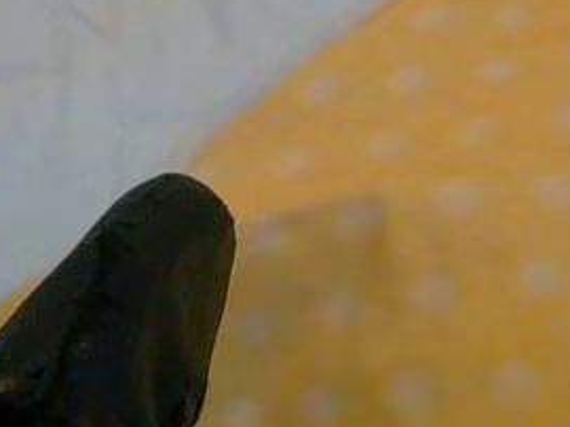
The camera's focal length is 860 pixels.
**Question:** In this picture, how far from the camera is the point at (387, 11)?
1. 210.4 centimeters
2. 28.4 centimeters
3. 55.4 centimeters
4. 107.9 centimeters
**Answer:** 2

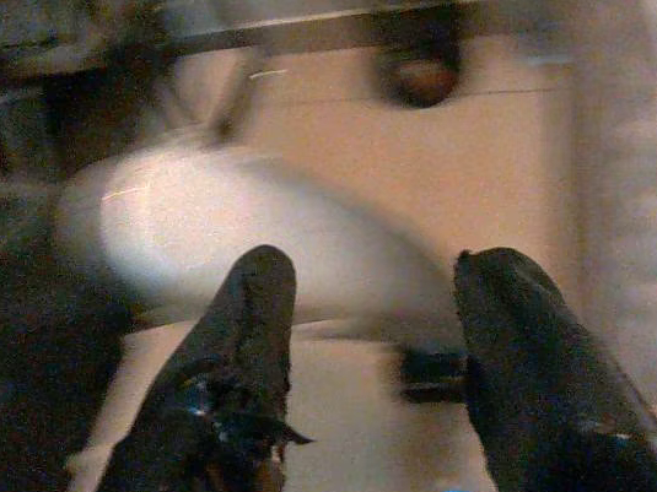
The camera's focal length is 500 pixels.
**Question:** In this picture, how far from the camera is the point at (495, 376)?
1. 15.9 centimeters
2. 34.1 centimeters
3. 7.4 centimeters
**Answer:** 3

